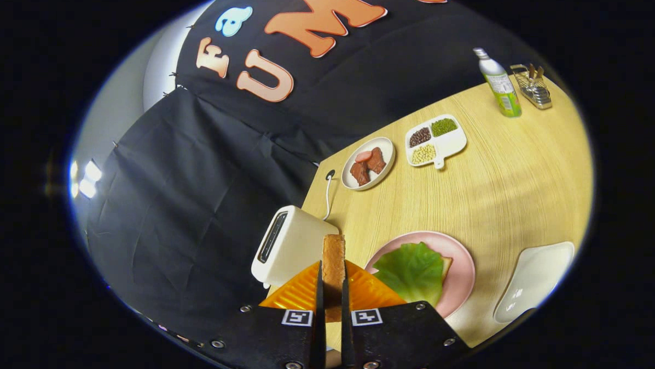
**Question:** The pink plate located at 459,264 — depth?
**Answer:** 18.1 cm

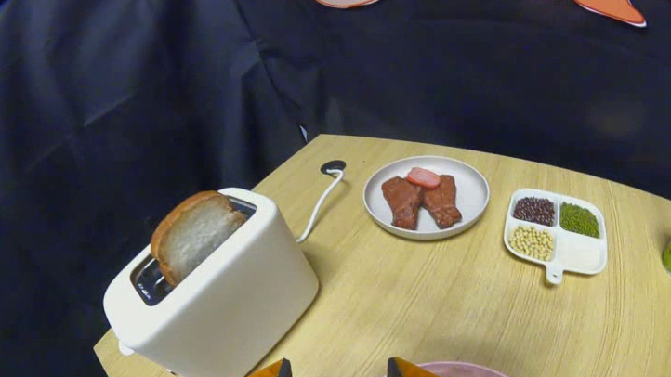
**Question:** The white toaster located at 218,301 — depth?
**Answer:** 24.4 cm

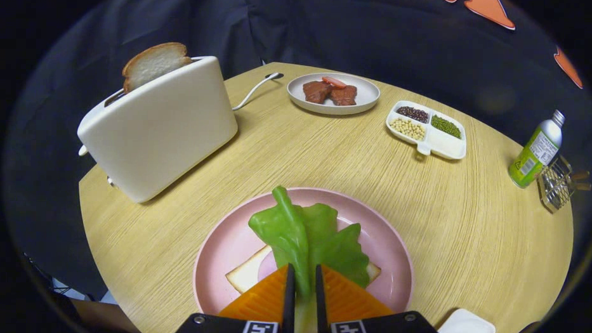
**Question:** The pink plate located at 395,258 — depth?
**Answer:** 16.2 cm

